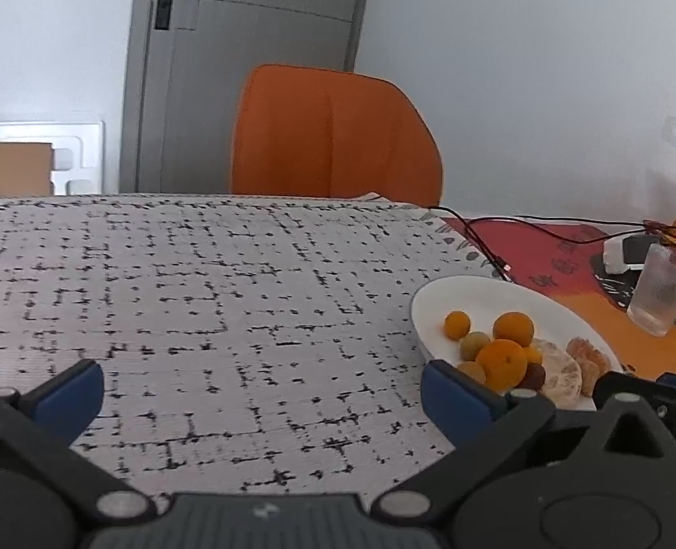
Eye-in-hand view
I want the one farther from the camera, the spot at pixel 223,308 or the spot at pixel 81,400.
It would be the spot at pixel 223,308.
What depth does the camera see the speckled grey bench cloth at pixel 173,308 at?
The speckled grey bench cloth at pixel 173,308 sits about 367 mm away.
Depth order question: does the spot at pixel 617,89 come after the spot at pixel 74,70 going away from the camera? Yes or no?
No
